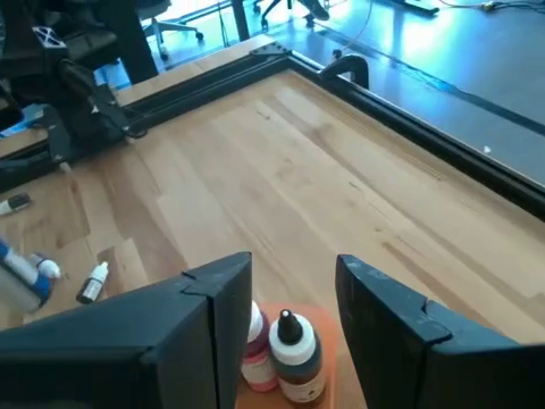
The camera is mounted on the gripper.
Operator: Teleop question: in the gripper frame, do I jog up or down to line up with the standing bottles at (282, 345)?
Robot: Move down.
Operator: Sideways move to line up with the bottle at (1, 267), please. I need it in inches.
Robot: Probably 8.9 in to the left.
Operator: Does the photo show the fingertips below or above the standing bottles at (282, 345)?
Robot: The fingertips appear above the standing bottles at (282, 345) in the photo.
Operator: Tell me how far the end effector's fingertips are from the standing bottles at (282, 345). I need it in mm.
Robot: Close to 129 mm.
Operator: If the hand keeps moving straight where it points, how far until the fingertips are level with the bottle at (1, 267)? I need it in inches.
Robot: 6.5 in.
